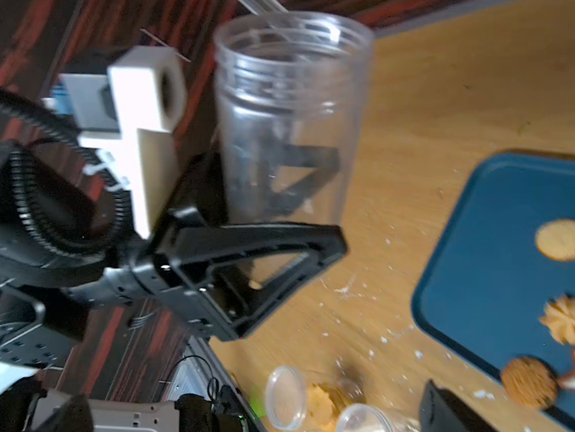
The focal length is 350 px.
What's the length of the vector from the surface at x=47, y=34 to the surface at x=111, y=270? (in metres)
0.606
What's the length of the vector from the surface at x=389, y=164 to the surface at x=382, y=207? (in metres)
0.070
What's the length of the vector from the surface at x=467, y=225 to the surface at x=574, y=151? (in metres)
0.122
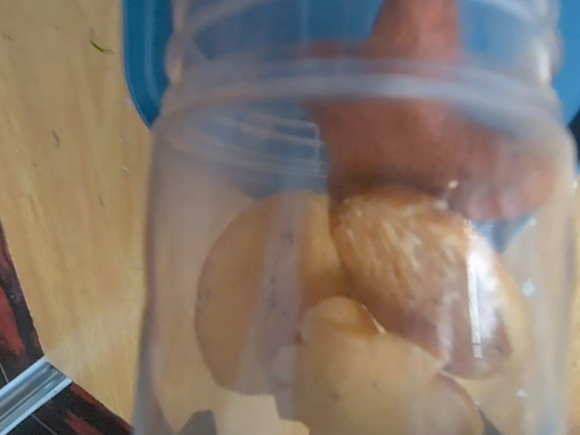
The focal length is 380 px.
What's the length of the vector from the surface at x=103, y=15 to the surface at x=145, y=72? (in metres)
0.038
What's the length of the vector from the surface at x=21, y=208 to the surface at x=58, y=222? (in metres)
0.049
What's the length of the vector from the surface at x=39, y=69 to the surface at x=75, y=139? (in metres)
0.046
